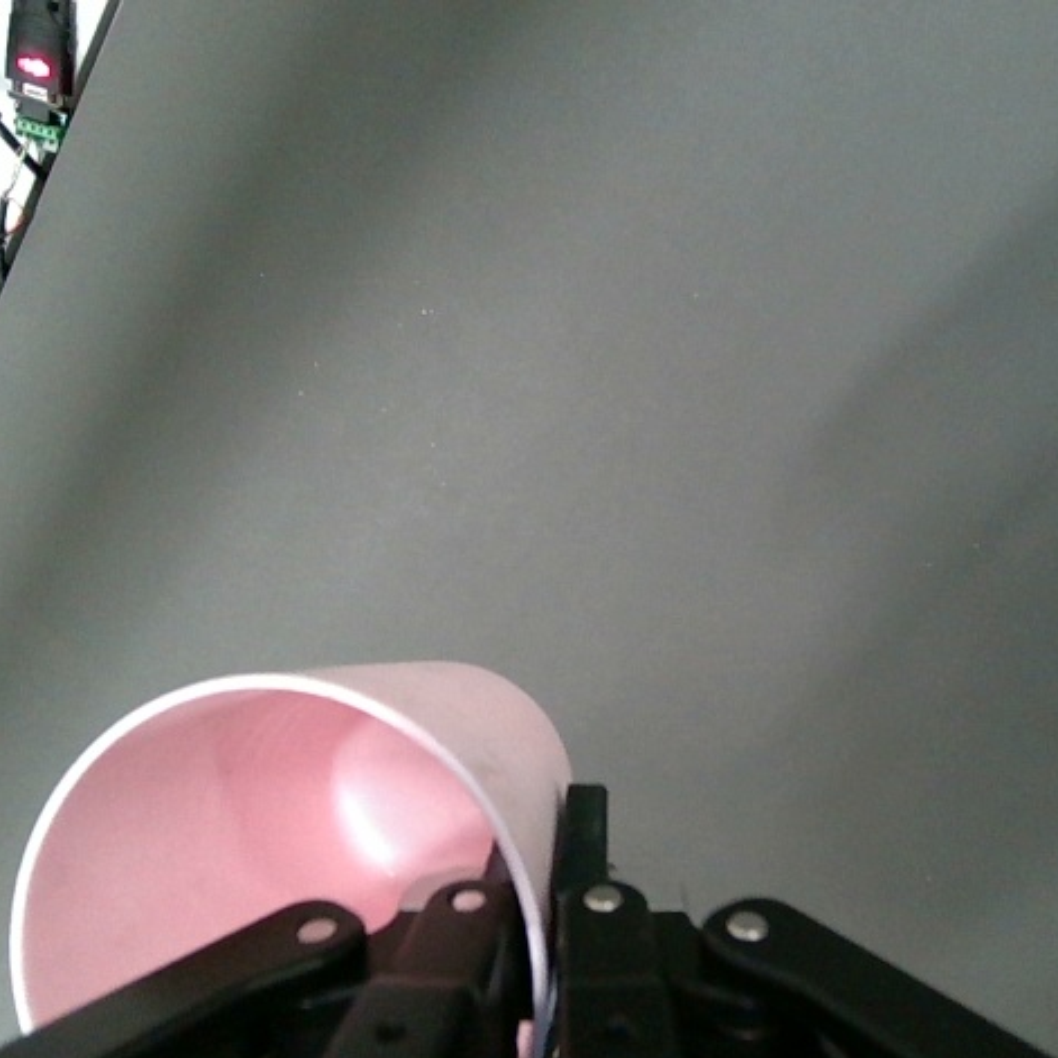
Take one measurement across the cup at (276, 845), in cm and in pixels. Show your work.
True size: about 8.6 cm
Edge pixels: (24, 854), (553, 836)
Size in the image = sqrt((553 - 24)^2 + (854 - 836)^2) = 529 px
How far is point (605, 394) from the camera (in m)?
0.517
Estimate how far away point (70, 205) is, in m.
0.546
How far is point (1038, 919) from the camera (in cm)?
56.6
